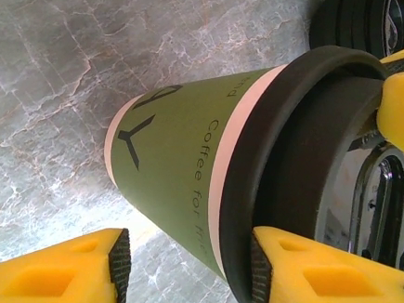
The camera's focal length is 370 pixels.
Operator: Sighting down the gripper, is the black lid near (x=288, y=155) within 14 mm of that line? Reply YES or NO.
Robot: NO
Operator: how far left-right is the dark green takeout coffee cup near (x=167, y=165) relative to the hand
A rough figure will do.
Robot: Left: 6 mm
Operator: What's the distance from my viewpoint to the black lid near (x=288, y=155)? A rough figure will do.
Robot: 92 mm
